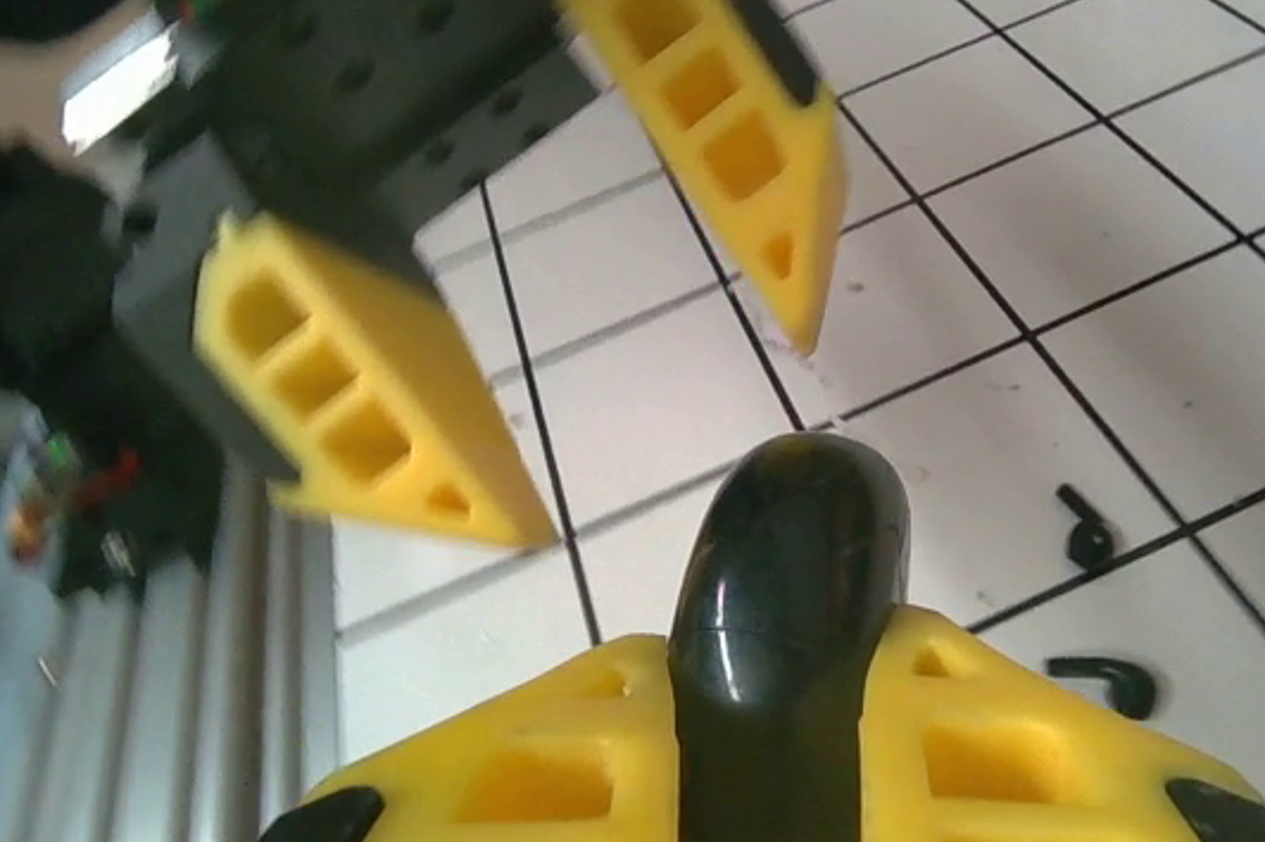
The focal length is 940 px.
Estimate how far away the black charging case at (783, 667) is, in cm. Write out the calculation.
Physical size ≈ 1.7 cm
Opposite edges: (669, 647), (863, 682)
Size in the image = √((863 - 669)² + (682 - 647)²) = 197 px
Distance from the camera = focal length · physical size / size in the image = 940 · 1.7 / 197 = 8.1 cm
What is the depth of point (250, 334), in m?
0.134
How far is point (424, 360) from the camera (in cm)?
14.8
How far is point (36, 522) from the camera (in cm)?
43.0
